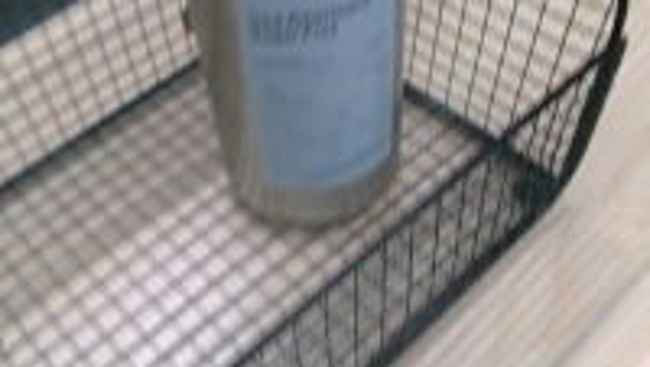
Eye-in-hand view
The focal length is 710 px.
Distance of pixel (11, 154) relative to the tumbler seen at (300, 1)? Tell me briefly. The tumbler seen at (300, 1) and pixel (11, 154) sit about 22.6 centimetres from each other.
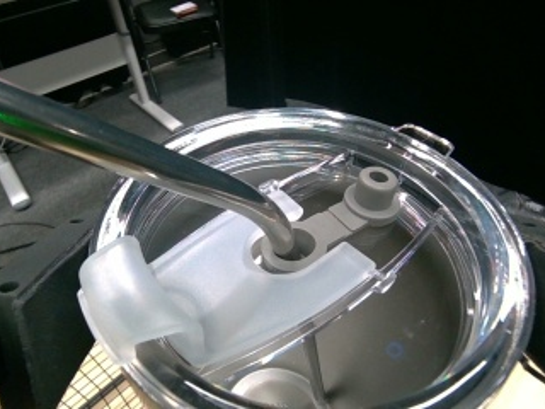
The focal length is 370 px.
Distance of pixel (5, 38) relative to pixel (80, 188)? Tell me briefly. Pixel (80, 188) and pixel (5, 38) sit about 71.4 centimetres from each other.
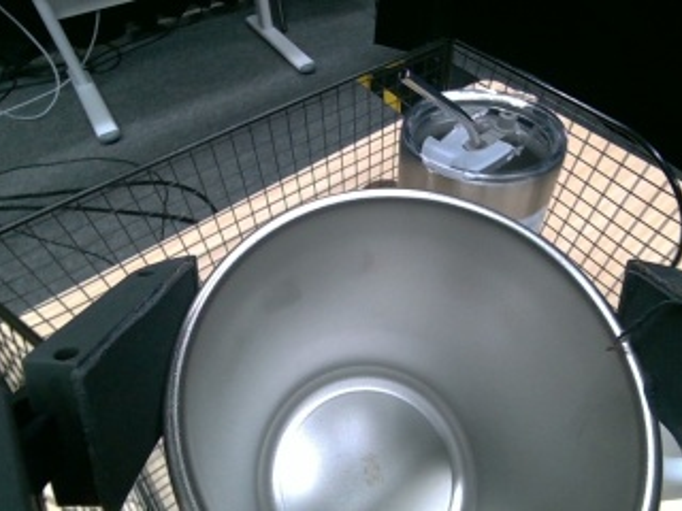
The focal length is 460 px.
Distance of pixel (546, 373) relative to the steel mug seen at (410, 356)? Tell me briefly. The steel mug seen at (410, 356) and pixel (546, 373) sit about 3.6 centimetres from each other.
